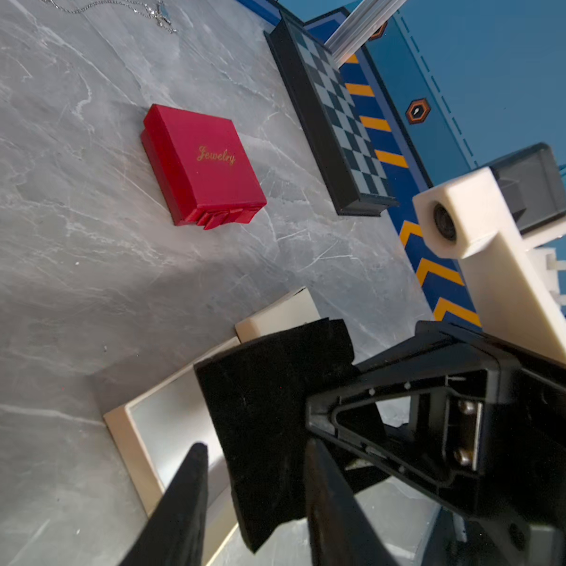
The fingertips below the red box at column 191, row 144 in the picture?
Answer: yes
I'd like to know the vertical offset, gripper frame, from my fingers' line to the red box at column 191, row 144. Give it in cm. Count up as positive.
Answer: +6.2
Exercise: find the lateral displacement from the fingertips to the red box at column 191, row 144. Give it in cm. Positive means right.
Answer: -5.3
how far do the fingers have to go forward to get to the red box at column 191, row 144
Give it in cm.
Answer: 20.6
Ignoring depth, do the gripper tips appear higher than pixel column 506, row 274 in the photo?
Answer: no
